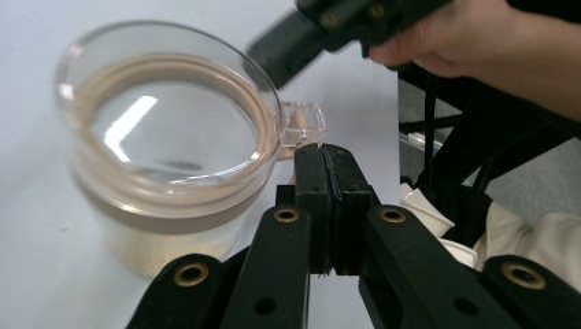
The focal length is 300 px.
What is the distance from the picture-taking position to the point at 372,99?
12.68 inches

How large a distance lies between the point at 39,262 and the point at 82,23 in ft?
0.640

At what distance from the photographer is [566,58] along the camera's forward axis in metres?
0.229

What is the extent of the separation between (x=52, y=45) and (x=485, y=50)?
313 millimetres

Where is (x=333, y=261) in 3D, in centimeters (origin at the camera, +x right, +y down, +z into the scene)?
(1.2, 2.7, 8.5)

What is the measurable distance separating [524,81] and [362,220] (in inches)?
10.10

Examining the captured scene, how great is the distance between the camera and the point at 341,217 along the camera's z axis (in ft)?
0.268

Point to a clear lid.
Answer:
(165, 144)

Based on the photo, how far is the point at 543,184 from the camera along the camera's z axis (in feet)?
4.868

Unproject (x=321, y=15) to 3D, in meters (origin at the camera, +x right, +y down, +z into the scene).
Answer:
(0.016, -0.078, 0.154)

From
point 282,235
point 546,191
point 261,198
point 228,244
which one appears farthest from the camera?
point 546,191

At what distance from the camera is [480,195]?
326 millimetres

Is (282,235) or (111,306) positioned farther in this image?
(111,306)

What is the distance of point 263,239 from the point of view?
0.065m

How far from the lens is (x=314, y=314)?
182mm

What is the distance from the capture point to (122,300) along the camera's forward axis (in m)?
0.153

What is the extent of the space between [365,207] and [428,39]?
13.8 cm

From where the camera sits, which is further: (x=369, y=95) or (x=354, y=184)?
(x=369, y=95)
